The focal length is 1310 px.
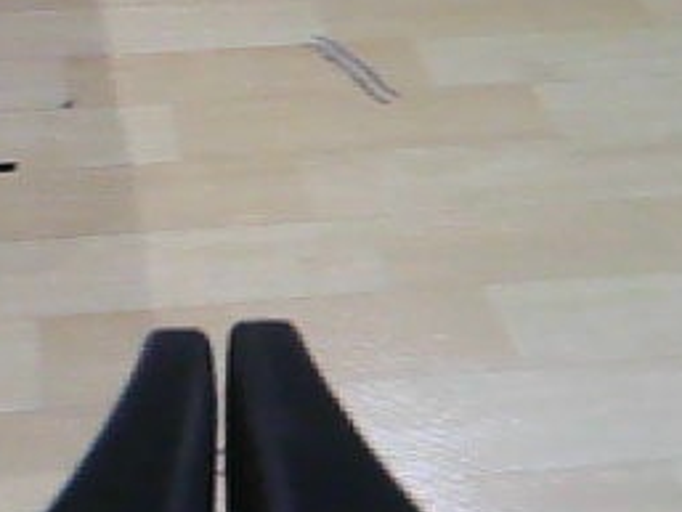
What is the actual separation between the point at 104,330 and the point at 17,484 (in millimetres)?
189

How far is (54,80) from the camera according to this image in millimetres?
1551

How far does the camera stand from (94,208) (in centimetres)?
138.2

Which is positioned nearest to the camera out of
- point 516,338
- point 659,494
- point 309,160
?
point 659,494

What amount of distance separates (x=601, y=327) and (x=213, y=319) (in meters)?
0.37

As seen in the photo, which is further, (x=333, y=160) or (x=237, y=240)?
(x=333, y=160)

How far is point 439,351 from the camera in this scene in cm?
127.0

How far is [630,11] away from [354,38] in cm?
58.6

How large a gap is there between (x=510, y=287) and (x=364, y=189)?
196 millimetres

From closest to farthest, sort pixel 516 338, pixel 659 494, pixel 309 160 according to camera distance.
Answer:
pixel 659 494 → pixel 516 338 → pixel 309 160

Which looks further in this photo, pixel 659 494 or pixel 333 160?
pixel 333 160

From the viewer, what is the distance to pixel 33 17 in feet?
5.41

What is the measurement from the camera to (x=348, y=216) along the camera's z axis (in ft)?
4.60

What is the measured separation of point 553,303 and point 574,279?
0.04 meters

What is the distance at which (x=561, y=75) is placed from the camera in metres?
1.65

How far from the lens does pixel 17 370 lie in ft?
3.93

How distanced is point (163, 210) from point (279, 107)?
0.23 meters

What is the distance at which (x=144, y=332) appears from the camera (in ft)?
4.11

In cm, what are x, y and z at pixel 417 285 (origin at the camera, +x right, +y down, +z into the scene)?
(7.5, 2.8, 133.2)

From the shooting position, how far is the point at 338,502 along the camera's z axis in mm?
97

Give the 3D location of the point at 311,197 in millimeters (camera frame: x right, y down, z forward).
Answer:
(-31, -62, 1417)

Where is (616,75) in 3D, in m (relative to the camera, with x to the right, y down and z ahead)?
(0.341, -0.225, 1.656)
